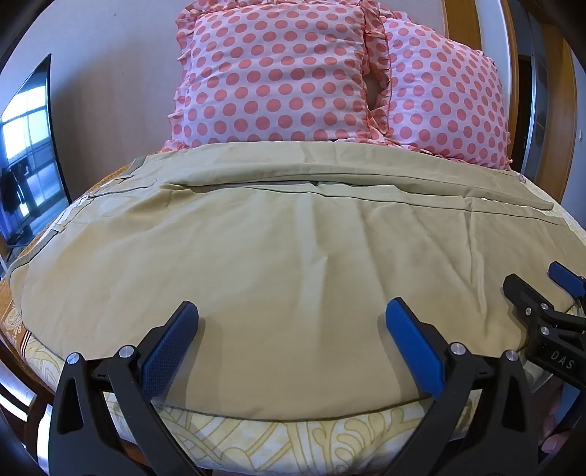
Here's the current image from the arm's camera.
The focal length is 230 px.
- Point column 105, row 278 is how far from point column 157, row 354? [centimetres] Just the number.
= 12.2
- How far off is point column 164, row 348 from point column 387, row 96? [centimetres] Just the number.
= 59.9
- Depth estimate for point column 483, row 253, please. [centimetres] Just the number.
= 14.8
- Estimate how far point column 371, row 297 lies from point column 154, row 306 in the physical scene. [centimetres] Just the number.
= 13.3
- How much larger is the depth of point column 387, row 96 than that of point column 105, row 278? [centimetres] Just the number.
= 29.7
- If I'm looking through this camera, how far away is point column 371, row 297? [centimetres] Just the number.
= 12.4
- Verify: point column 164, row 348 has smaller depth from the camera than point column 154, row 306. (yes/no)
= yes
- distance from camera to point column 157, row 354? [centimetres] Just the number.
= 6.5
